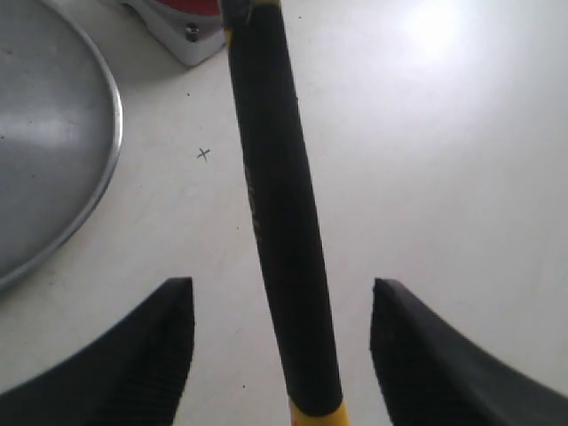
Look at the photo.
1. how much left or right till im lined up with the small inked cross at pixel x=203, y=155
0.051 metres left.
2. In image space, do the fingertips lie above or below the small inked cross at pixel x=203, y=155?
Below.
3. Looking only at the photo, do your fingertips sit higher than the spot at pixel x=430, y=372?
Yes.
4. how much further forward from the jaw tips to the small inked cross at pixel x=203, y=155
Approximately 0.161 metres.
